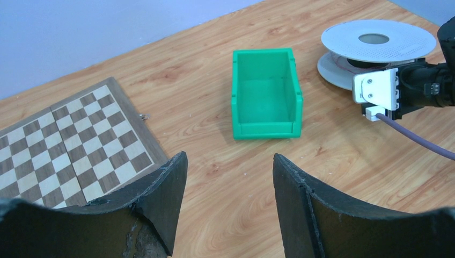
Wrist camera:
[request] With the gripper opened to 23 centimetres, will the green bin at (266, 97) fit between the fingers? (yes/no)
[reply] yes
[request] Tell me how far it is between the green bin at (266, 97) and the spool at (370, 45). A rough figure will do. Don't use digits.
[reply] twenty-three centimetres
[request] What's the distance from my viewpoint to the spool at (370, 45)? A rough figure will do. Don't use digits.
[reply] forty-six centimetres
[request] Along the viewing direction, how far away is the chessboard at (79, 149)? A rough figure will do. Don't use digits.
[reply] forty-three centimetres
